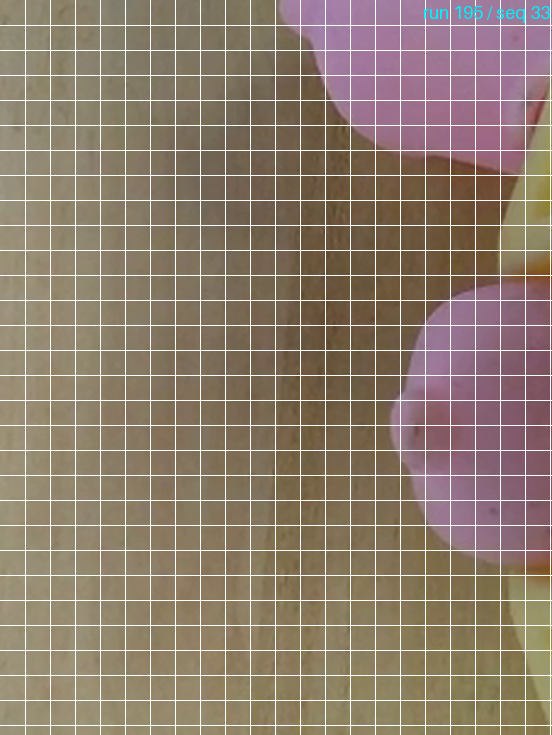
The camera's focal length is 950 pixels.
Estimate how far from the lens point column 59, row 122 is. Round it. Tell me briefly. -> Roughly 0.16 m from the viewpoint.
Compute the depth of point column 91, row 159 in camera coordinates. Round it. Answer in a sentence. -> Its depth is about 0.16 m.
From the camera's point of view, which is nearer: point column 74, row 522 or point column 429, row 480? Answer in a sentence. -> That would be point column 429, row 480.
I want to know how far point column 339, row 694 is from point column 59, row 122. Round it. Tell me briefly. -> Around 0.10 m, point to point.
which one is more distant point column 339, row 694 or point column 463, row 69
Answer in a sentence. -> Point column 339, row 694 is further.
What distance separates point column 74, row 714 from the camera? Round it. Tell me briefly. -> 0.15 m from the camera.
